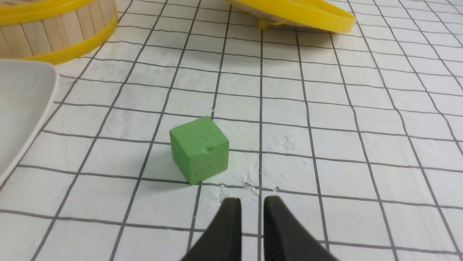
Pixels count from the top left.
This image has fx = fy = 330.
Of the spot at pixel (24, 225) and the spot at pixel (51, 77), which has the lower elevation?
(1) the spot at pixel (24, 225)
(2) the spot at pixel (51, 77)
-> 1
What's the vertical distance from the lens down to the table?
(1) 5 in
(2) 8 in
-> 2
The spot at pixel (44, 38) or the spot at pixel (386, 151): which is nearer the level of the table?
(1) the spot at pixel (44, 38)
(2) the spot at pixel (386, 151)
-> 2
